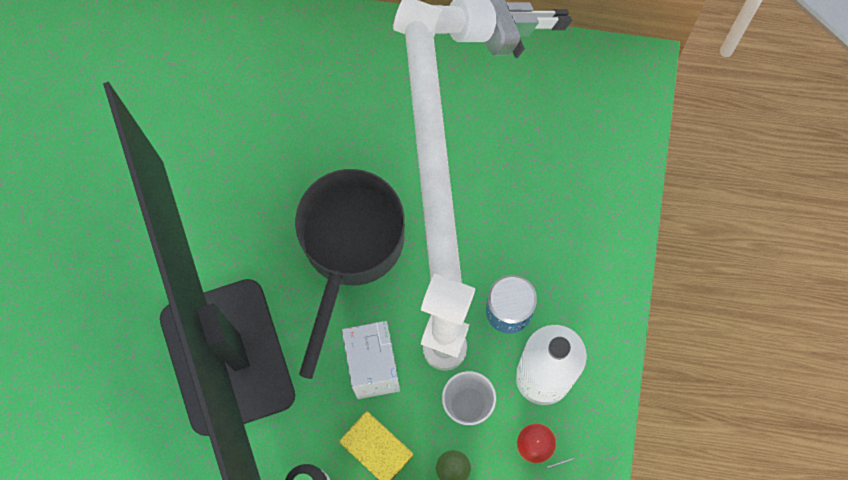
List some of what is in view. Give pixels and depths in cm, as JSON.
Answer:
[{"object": "ball", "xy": [453, 466], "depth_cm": 217.6}, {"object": "bottle", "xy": [550, 364], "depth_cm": 198.7}]

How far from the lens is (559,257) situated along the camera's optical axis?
2.30 m

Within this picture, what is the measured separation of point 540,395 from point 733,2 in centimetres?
136.2

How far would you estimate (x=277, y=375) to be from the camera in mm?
2255

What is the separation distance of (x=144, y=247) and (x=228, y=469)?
25.00 inches

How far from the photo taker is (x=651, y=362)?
2.98m

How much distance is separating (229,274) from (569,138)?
59.3 cm

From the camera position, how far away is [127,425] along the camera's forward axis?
88.58 inches

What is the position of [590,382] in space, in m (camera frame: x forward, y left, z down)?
(2.257, -0.261, 0.224)

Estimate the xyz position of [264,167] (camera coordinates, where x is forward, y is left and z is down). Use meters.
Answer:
(2.341, 0.260, -0.118)

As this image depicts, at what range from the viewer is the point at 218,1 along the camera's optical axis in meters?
2.41

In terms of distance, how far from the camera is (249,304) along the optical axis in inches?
89.78

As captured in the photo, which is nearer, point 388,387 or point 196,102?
point 388,387

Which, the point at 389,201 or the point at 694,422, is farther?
the point at 694,422

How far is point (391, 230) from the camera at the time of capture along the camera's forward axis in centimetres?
231.1

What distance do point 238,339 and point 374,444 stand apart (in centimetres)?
26.4

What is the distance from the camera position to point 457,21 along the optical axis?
2.13 metres

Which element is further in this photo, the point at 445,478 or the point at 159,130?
the point at 159,130
